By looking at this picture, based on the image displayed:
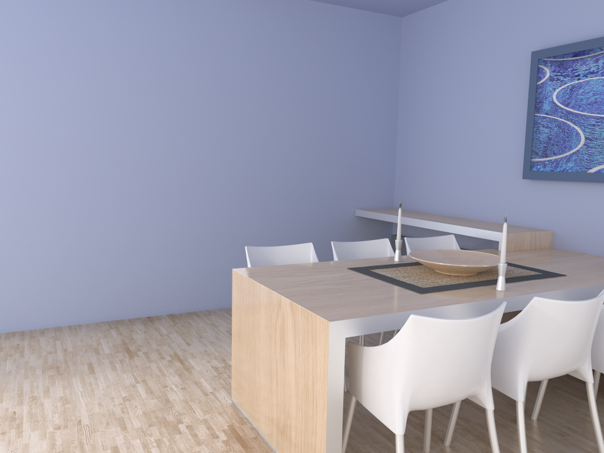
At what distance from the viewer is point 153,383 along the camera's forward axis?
3.00 m

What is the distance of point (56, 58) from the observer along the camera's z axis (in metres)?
3.75

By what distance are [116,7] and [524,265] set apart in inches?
132

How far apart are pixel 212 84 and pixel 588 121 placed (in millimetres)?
2783

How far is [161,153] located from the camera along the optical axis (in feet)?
13.7

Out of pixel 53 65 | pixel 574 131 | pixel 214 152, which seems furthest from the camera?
pixel 214 152

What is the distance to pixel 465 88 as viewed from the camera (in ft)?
14.3

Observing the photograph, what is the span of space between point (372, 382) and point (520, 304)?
0.84 meters

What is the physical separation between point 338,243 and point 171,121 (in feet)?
5.90

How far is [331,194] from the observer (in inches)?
194

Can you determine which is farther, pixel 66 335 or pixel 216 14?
pixel 216 14

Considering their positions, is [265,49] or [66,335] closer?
[66,335]

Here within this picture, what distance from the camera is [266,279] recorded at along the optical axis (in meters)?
2.50

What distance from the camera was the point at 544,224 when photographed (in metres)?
3.75

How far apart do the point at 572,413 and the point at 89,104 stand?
147 inches

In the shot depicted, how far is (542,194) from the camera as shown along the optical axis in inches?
148

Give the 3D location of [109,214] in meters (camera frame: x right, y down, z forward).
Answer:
(-1.49, -0.09, 4.04)

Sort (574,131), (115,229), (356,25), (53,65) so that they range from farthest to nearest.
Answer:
(356,25)
(115,229)
(53,65)
(574,131)

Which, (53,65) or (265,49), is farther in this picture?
(265,49)

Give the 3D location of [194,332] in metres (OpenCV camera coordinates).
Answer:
(-0.80, 0.79, 3.91)

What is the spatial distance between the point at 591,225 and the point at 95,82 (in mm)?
3619

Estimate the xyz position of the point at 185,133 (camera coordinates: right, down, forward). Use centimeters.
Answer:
(-94, -75, 424)

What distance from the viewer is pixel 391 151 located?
520cm
